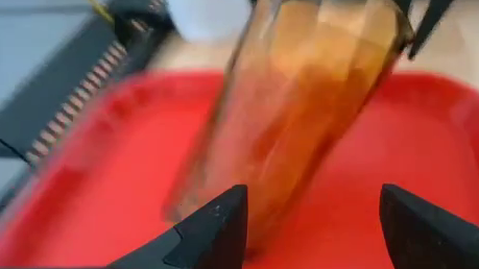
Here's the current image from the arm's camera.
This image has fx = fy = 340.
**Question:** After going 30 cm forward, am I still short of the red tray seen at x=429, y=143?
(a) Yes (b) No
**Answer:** (b)

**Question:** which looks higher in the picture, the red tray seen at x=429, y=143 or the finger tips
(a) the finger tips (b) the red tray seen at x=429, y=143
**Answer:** (b)

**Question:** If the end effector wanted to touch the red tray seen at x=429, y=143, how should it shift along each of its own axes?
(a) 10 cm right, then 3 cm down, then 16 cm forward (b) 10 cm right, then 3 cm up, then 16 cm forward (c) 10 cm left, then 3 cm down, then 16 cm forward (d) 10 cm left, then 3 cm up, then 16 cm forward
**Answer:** (a)

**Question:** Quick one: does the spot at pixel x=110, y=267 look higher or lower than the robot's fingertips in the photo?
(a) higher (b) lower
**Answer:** (b)

